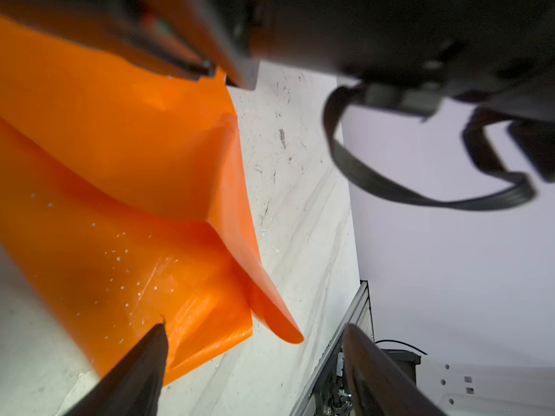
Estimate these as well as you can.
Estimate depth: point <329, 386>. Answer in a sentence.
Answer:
I'd estimate 37.8 centimetres.
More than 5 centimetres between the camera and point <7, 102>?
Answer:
yes
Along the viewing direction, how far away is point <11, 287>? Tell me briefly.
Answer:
Estimated at 9.6 centimetres.
